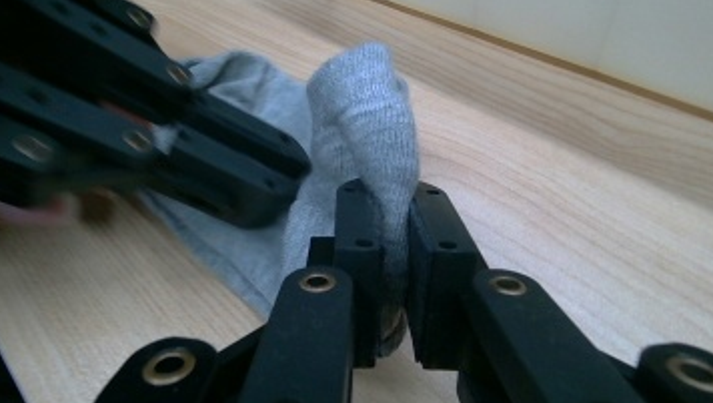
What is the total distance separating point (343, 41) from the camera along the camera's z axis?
0.221 m

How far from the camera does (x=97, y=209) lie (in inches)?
6.72

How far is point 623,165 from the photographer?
0.501 ft

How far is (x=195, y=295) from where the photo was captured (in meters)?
0.142

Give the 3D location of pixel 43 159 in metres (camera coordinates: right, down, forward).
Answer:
(-0.071, -0.009, 0.097)

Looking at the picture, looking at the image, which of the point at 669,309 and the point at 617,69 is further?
the point at 617,69

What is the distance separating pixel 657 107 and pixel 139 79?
7.12 inches

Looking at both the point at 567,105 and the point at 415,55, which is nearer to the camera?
the point at 567,105

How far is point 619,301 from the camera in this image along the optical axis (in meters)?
0.124

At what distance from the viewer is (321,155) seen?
105 millimetres

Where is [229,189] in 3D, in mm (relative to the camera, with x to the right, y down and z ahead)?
(-32, -3, 110)

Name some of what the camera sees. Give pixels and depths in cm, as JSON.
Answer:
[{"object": "sock", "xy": [363, 111], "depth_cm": 9.5}]

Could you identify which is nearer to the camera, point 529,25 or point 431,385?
point 431,385

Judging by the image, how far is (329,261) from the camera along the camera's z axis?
0.268 ft

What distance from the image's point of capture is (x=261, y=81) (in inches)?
7.44

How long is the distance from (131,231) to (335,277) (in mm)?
124

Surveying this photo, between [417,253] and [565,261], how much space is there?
7.5 cm

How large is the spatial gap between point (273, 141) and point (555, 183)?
9.8cm
